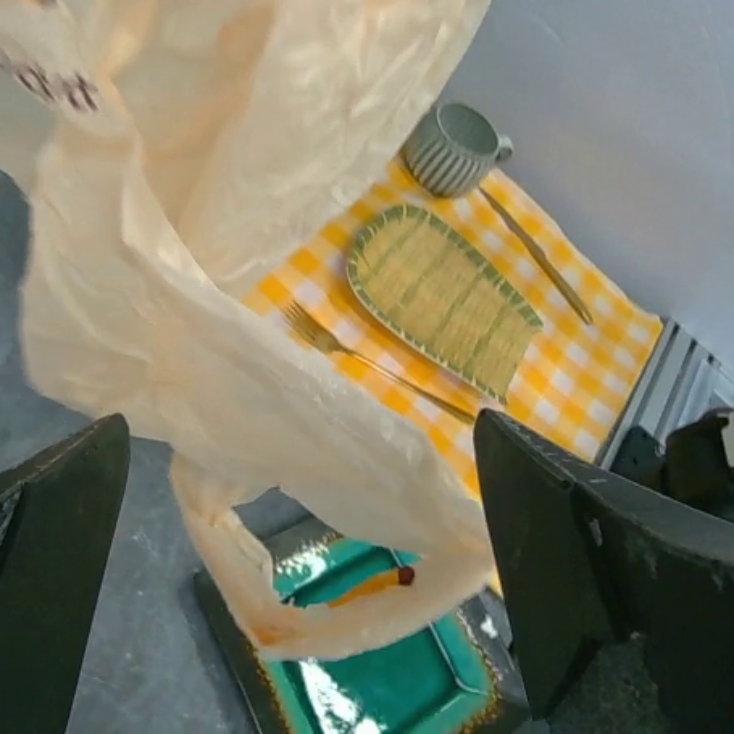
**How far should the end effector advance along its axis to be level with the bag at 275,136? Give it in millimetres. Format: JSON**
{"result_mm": 66}

